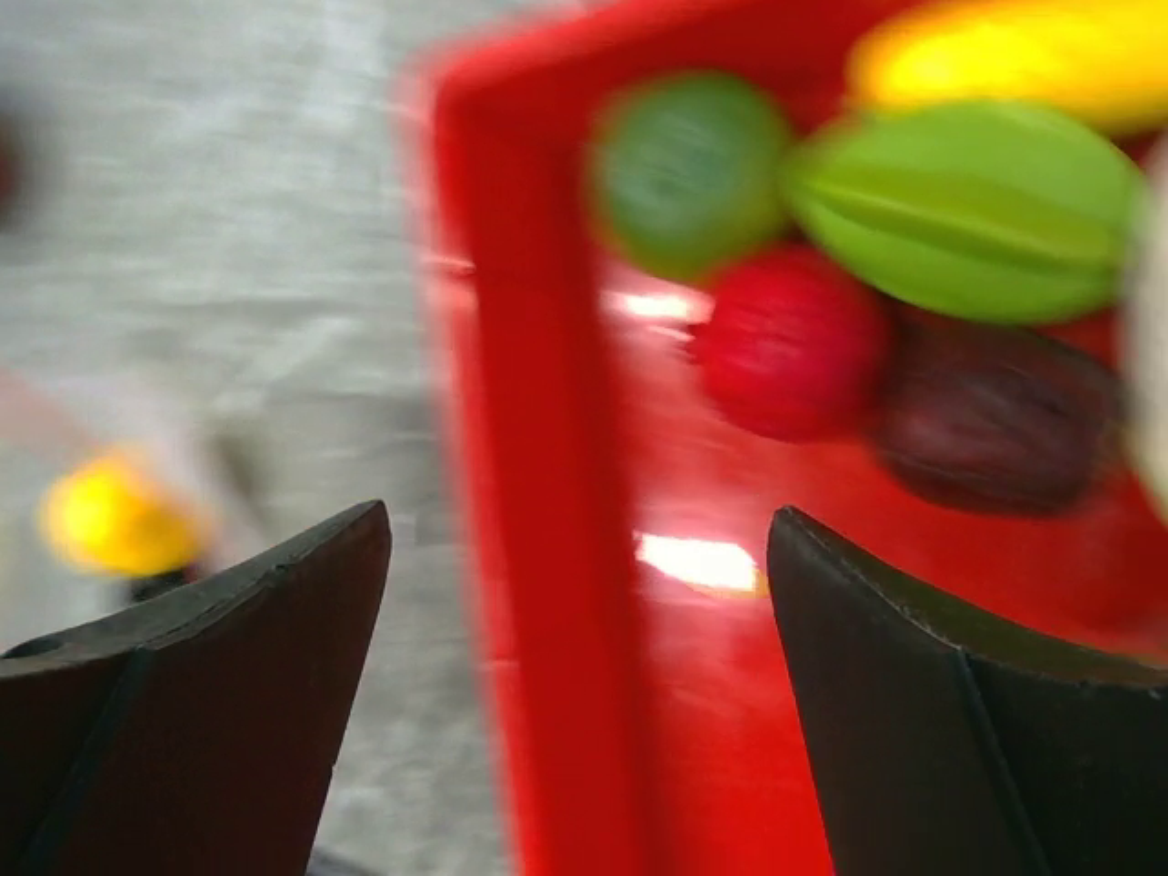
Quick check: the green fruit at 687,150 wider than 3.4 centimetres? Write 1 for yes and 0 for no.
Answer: 1
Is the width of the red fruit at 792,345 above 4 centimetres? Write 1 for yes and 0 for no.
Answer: 1
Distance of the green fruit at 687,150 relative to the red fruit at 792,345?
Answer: Roughly 7.4 centimetres.
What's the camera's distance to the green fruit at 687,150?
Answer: Roughly 23.3 centimetres.
